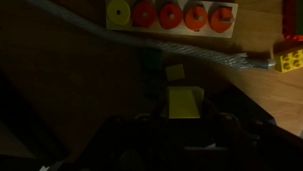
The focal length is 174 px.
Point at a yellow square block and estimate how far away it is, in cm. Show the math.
Location: (184, 103)
Edge pixels: (168, 102), (202, 102)
Size in pixels = 202 - 168 = 34 px
True size ~ 3.1 cm
Distance = focal length * true size / size in pixels = 174 * 3.1 / 34 = 15.9 cm
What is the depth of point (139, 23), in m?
0.27
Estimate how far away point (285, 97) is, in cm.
34.6
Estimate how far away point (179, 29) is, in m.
0.29
